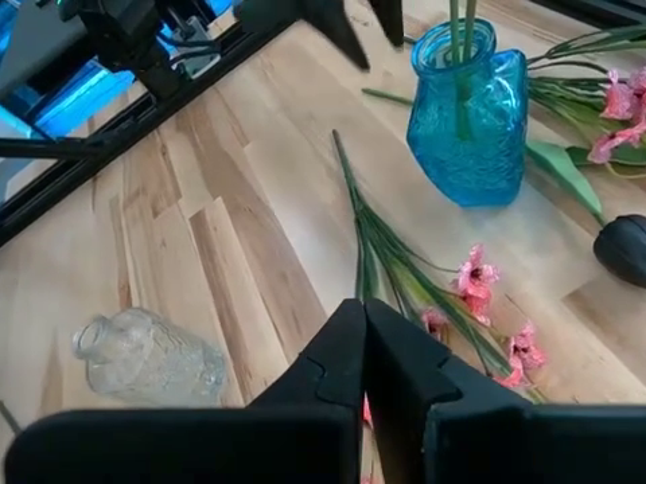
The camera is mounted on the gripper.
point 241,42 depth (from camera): 611 millimeters
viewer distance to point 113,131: 642 millimeters
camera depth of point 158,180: 549 millimeters
